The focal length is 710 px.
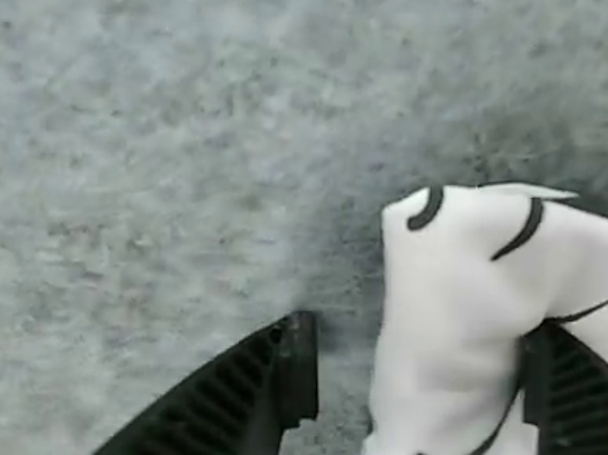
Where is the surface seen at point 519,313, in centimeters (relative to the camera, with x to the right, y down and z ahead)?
(3.3, 1.3, 10.7)

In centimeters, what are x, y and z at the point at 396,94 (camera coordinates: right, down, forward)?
(1.3, -1.9, 10.2)

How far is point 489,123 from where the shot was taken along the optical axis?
102mm

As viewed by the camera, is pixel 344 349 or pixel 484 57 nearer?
pixel 484 57

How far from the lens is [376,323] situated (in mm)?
123

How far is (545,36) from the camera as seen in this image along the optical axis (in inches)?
3.76

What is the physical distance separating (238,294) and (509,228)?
0.155 ft

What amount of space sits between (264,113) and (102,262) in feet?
0.127

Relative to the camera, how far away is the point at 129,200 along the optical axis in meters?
0.114

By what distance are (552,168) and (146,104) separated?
0.061 m

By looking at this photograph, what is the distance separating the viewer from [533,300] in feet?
0.348

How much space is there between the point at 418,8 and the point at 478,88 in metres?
0.014

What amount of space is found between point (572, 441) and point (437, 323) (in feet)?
0.084

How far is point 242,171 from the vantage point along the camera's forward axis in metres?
0.110

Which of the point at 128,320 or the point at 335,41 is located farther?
the point at 128,320

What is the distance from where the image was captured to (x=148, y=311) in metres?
0.125

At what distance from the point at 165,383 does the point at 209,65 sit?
6.1 cm

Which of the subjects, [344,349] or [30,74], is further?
[344,349]

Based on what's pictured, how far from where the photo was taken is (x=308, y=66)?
101 mm

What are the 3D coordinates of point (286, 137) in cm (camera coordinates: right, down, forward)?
(-0.3, -1.3, 10.6)

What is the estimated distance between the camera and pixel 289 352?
0.370ft
